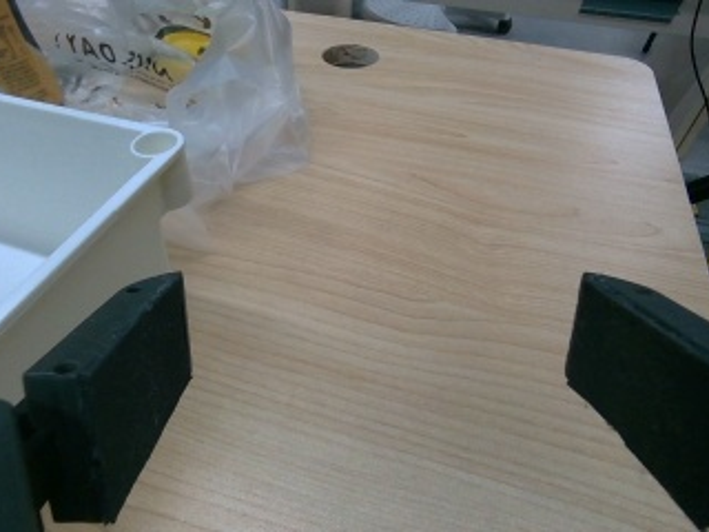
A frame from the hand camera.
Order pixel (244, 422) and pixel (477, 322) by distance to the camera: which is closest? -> Of pixel (244, 422) and pixel (477, 322), the camera is closer to pixel (244, 422).
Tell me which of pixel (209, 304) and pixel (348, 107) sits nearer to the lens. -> Of pixel (209, 304) and pixel (348, 107), the one in front from the camera's view is pixel (209, 304).
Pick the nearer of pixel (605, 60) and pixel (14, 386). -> In the depth comparison of pixel (605, 60) and pixel (14, 386), the closer one is pixel (14, 386).
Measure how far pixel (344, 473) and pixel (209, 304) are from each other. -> The actual distance between pixel (344, 473) and pixel (209, 304) is close to 0.10 m.
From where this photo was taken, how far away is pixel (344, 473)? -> The camera's distance to pixel (344, 473) comes out to 0.17 m.
